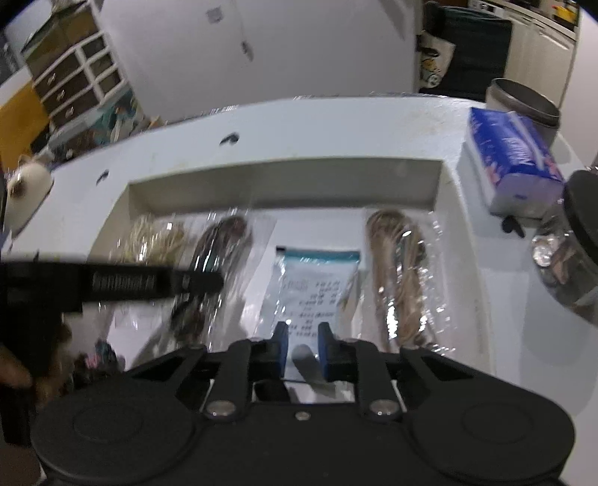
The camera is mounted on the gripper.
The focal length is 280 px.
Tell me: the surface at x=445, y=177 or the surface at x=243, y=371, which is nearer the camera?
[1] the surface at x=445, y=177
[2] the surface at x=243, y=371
2
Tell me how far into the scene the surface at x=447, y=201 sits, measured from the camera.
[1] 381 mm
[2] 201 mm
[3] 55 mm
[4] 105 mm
2
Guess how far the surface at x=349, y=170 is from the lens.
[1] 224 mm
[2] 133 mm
1
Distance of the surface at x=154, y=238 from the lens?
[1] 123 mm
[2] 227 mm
2
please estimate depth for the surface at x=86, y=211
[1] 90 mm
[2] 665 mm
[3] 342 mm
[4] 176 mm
3
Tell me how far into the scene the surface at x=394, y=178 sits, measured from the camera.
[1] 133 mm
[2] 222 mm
2
